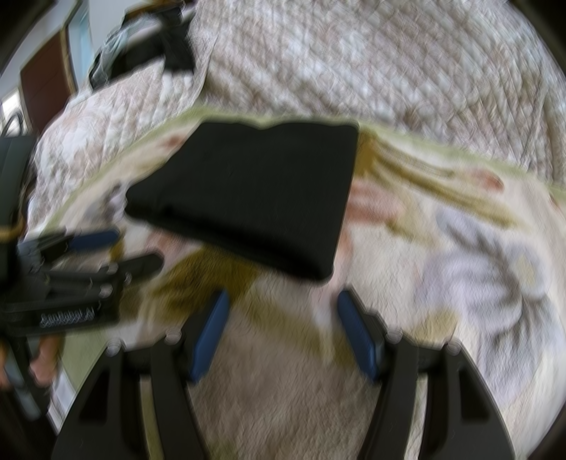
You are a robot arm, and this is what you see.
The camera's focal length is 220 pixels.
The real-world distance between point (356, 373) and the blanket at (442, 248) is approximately 4 in.
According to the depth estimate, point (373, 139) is 10 in from the camera.
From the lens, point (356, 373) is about 3 in away.
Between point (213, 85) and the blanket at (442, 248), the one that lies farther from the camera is point (213, 85).
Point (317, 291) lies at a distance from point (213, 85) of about 21 in.
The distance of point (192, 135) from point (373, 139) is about 10 in.
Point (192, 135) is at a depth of 9 in.
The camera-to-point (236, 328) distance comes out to 4 in.
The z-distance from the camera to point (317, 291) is 5 in.
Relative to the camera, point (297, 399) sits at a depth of 3 in.
